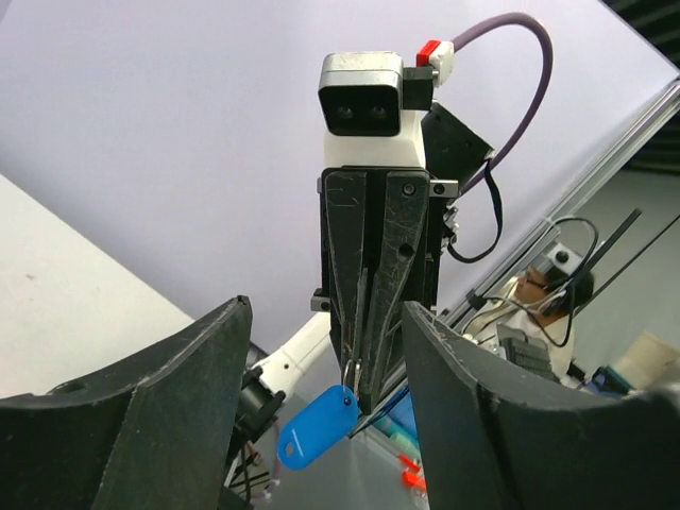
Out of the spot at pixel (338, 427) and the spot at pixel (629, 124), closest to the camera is the spot at pixel (338, 427).
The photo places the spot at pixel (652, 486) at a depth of 3 centimeters.
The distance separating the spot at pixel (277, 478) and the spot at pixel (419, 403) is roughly 65 centimeters.
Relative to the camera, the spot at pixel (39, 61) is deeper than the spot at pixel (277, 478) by 11 centimeters.
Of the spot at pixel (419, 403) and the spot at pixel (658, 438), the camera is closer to the spot at pixel (658, 438).
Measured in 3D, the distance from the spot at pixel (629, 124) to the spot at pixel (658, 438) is 89 centimeters.
